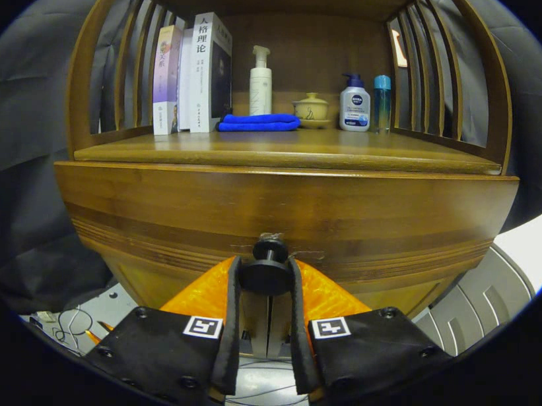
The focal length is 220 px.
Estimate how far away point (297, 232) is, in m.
0.162
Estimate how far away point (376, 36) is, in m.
0.389
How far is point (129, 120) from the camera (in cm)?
31.6
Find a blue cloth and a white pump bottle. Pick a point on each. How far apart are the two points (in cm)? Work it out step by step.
Blue cloth: pixel (265, 121), depth ≈ 34.5 cm
White pump bottle: pixel (259, 74), depth ≈ 37.3 cm
Gap in the image plane ≈ 12.4 cm
Depth gap = 37.3 − 34.5 = 2.8 cm
Straight-line distance = √(gap in the image plane² + depth gap²) = √(12.4² + 2.8²) = 12.7 cm
